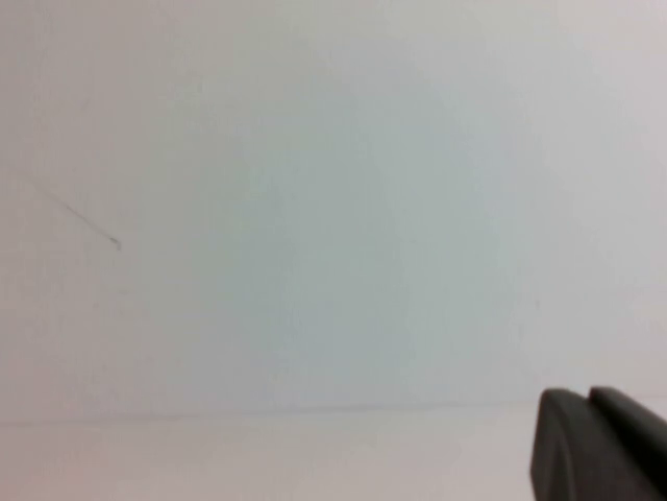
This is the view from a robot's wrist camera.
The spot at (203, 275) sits 55.6 cm from the camera.
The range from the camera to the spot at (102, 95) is 50.5 cm.
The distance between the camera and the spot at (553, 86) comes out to 53.4 cm.
